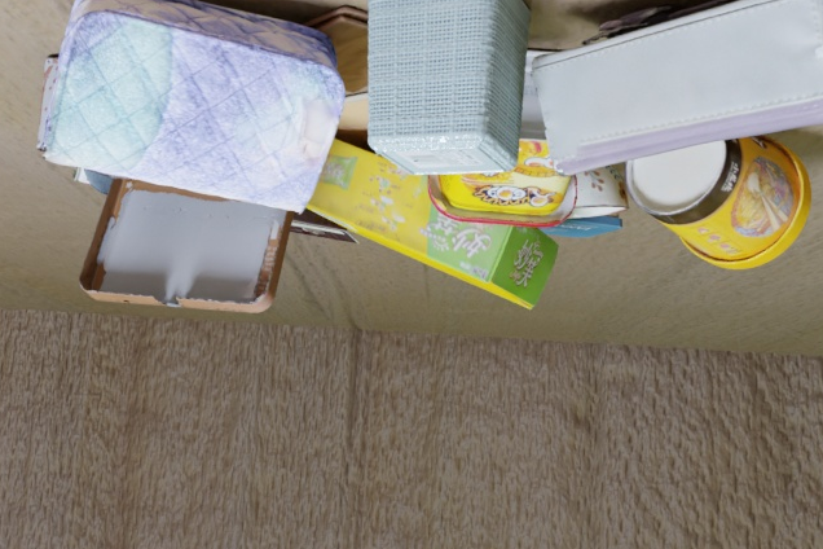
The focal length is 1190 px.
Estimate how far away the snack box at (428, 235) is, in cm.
109.2
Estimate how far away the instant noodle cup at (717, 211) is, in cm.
99.1
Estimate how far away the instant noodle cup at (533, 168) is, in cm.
89.6
